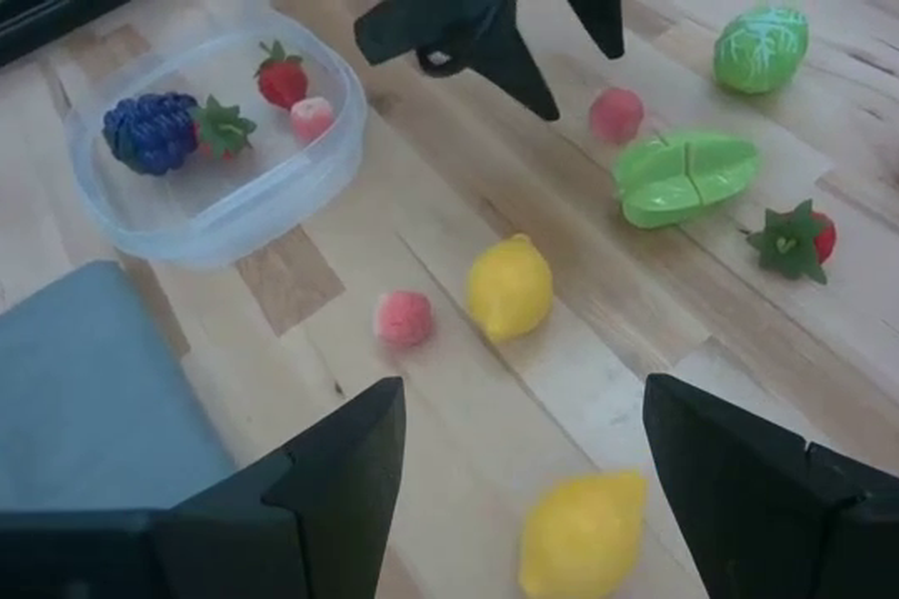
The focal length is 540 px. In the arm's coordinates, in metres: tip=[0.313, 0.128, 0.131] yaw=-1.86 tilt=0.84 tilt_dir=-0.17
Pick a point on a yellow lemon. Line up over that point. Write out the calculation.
Yellow lemon: at (581, 534)
Spot straight below the gripper: (542, 495)
Error right in the picture: about 0.014 m
Error up in the picture: about -0.019 m
Picture right, in the arm's axes = (cos(yaw), sin(yaw)) = (cos(-1.86), sin(-1.86)) = (-0.285, -0.958)
Picture up, in the arm's axes = (-sin(yaw), cos(yaw)) = (0.958, -0.285)
Move = error right * picture right + error up * picture up = 0.014 * (-0.285, -0.958) + (-0.019) * (0.958, -0.285) = (-0.022, -0.008) m
Target = tip + move = (0.313, 0.128) + (-0.022, -0.008) = (0.291, 0.120) m
Distance to move = sqrt((-0.022)^2 + (-0.008)^2) = 0.023 m
Lined up already (within 0.02 m)? 0.023 >= 0.02, so no
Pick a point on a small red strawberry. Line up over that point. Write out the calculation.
Small red strawberry: at (223, 127)
Spot straight below the gripper: (542, 495)
Error right in the picture: about -0.187 m
Error up in the picture: about 0.218 m
Picture right, in the arm's axes = (cos(yaw), sin(yaw)) = (cos(-1.86), sin(-1.86)) = (-0.285, -0.958)
Picture up, in the arm's axes = (-sin(yaw), cos(yaw)) = (0.958, -0.285)
Move = error right * picture right + error up * picture up = -0.187 * (-0.285, -0.958) + 0.218 * (0.958, -0.285) = (0.262, 0.117) m
Target = tip + move = (0.313, 0.128) + (0.262, 0.117) = (0.575, 0.245) m
Distance to move = sqrt(0.262^2 + 0.117^2) = 0.287 m
Lined up already (within 0.02 m)? 0.287 >= 0.02, so no
